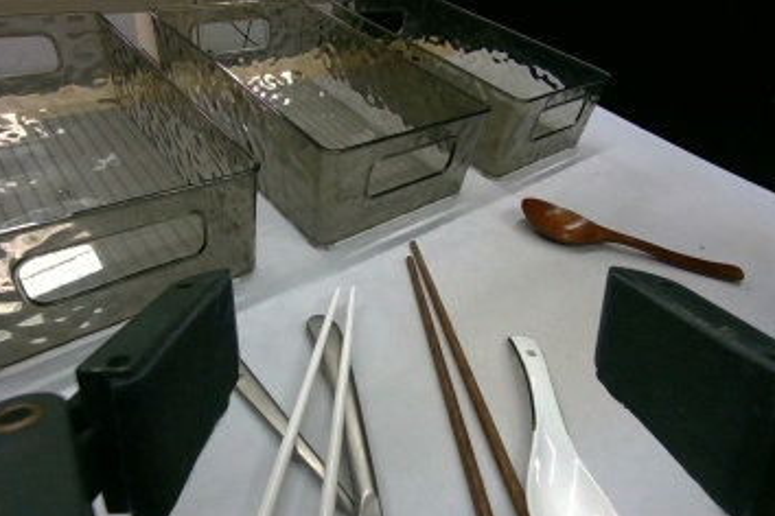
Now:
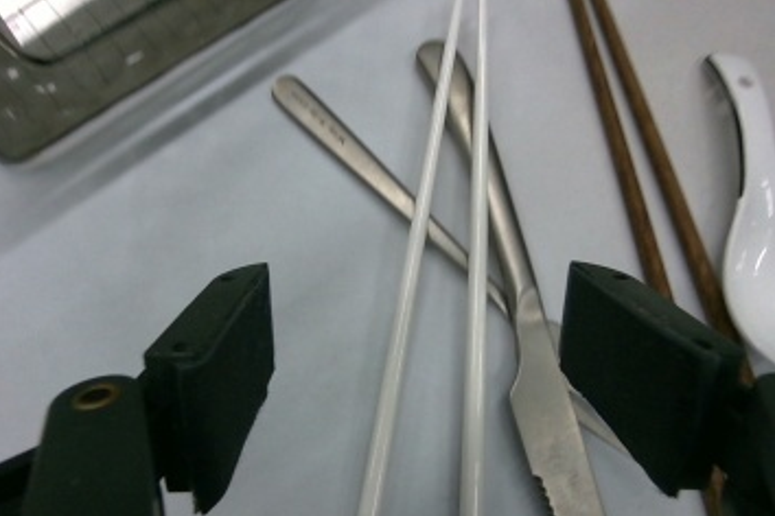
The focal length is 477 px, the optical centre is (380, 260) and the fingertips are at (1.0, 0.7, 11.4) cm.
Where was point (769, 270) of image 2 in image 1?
[559, 481]
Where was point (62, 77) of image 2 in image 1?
[46, 316]
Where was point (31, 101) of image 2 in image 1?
[15, 330]
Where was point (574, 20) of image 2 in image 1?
[419, 309]
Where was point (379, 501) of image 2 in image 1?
out of view
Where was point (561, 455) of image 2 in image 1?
out of view
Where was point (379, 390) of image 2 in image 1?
out of view
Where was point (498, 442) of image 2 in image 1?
out of view
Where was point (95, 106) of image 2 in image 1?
[60, 339]
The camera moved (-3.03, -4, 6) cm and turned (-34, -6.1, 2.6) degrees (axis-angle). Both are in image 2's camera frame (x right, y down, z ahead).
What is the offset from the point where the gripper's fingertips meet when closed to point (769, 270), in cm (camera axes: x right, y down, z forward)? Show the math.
In image 1: (559, 481)
Lens distortion: small
Without the rotation = (559, 481) rotated by (34, 6.1, -2.6) degrees = (607, 177)
Shift in x = 607 - 769 = -162 px
Pixels from centre = 607 - 380 = 227 px
Depth = (focal length * move right - pixels from centre * move ahead) / shift = (477 * (-3.03) - 227 * 6) / (-162) = (-1445.31 - 1362) / (-162) = -2807.31 / (-162) = 17.3 cm
Right of the camera: about 14.3 cm
Down from the camera: about 0.3 cm
Offset = (right, down, depth) - fingertips = (14.3, 0.3, 17.3) - (1.0, 0.7, 11.4) = (13.3, -0.4, 5.9) cm
Is that point where the fingertips would close? no
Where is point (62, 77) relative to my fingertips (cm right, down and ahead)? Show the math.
In image 1: (46, 316)
Lens distortion: too large to triangulate
Depth by eye: about 15.1 cm
Right of the camera: about -10.2 cm
Down from the camera: about -5.9 cm
Offset = (right, down, depth) - fingertips = (-10.2, -5.9, 15.1) - (1.0, 0.7, 11.4) = (-11.2, -6.6, 3.7) cm
Is that point where the fingertips would close? no
